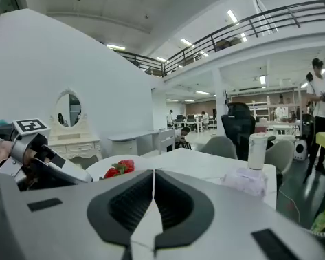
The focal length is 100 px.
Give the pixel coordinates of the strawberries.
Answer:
(120, 167)

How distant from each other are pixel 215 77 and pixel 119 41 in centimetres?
608.4

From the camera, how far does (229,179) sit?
35.9 centimetres

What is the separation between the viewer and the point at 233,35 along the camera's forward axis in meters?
2.118

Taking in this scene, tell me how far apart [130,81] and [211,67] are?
241.9cm

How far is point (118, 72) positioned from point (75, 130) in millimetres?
1430

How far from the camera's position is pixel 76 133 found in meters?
1.425

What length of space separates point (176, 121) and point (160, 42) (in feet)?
15.311

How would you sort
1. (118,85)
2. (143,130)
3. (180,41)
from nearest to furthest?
(118,85), (143,130), (180,41)

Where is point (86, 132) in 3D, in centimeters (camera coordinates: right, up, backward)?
(-131.5, -6.7, -155.6)

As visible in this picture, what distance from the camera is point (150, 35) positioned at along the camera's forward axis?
14.968 feet

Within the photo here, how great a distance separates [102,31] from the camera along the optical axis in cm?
366.8

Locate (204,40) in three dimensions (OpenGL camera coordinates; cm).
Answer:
(165.4, 328.8, -296.2)

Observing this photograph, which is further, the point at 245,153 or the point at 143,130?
the point at 143,130

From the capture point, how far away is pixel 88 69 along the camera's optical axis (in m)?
1.463

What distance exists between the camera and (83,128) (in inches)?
59.68

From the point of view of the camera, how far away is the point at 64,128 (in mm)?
1319

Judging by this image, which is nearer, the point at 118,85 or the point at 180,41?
the point at 118,85
